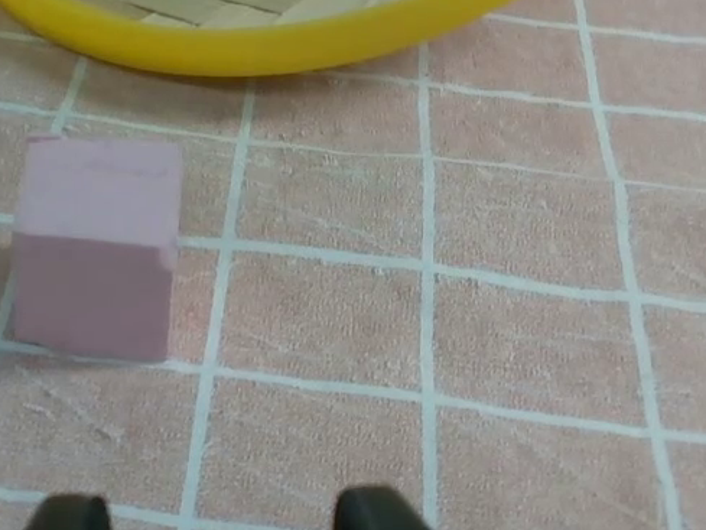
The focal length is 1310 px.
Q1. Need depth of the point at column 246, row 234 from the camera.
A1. I'd estimate 31.7 cm.

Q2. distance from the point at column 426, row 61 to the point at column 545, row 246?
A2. roughly 7.8 cm

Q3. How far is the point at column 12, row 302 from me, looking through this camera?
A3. About 29.1 cm.

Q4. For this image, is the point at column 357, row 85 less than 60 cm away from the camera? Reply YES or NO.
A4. YES

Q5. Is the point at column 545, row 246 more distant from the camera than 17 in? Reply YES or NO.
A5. NO

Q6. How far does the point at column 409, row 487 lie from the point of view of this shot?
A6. About 27.0 cm.

